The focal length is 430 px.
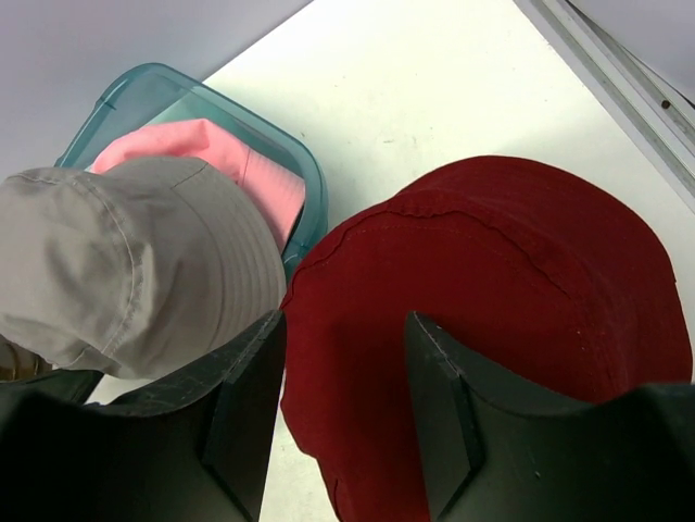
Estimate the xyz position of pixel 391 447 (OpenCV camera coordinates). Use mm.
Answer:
(17, 69, 156)

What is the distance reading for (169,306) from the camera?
290mm

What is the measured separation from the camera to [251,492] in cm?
9.9

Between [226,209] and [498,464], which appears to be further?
[226,209]

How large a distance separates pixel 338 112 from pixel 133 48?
0.871 feet

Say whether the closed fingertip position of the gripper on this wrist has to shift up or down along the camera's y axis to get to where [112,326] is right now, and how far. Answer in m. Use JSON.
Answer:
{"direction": "down", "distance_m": 0.024}

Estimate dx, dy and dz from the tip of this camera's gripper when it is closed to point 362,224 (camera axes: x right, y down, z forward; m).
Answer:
(0.010, -0.034, 0.035)

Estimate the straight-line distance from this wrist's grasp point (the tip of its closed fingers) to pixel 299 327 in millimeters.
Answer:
43

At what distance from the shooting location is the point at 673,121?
1.270ft

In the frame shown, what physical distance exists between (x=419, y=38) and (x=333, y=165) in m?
0.169

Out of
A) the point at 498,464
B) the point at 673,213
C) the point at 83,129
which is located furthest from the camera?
the point at 83,129

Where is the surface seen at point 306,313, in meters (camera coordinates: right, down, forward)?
(-0.017, 0.023, 0.186)

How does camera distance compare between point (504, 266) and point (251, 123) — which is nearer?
point (504, 266)

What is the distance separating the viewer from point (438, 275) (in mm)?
161

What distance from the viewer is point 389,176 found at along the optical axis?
1.434 feet

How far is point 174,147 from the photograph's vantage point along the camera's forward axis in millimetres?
436

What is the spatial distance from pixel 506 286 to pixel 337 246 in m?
0.074

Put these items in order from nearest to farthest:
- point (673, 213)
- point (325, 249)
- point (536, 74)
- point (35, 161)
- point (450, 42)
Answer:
point (325, 249)
point (673, 213)
point (536, 74)
point (450, 42)
point (35, 161)

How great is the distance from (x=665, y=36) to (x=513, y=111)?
0.132 m

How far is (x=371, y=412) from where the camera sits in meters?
0.160

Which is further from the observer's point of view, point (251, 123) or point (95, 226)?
point (251, 123)

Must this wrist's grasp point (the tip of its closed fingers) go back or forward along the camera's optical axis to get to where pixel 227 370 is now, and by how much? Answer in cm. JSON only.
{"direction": "back", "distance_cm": 5.9}

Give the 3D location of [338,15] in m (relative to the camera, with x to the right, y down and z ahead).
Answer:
(-0.009, -0.297, 0.518)

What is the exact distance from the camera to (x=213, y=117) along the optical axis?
0.453 meters

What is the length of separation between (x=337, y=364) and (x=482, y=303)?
61 mm

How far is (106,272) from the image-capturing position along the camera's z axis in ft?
0.886

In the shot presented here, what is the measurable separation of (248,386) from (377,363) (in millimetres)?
77
